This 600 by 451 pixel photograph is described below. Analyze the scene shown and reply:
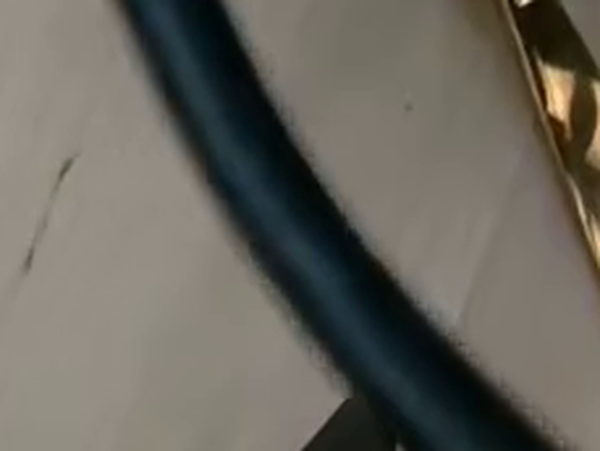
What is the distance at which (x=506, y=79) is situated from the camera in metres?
0.163

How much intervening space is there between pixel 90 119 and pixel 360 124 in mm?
49

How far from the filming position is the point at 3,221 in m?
0.153

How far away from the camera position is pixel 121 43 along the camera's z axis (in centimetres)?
15.8

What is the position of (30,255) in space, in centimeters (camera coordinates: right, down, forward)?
(-4.8, 0.6, 15.2)

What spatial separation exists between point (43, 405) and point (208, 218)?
1.73 inches

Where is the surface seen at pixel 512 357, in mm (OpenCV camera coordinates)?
(40, 25, 156)

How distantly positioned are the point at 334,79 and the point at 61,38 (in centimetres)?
5.0

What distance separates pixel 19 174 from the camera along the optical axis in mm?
154

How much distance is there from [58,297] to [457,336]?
0.072 meters

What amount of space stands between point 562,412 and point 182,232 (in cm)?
7.8

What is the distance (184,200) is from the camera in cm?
15.5

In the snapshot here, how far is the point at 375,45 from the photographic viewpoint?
162 millimetres

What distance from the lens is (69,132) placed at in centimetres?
15.5

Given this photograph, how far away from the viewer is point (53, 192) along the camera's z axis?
15.4 centimetres

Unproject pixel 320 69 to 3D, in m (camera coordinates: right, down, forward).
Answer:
(0.004, -0.029, 0.160)

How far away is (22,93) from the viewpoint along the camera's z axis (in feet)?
0.511

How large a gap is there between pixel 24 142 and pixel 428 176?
2.89 inches
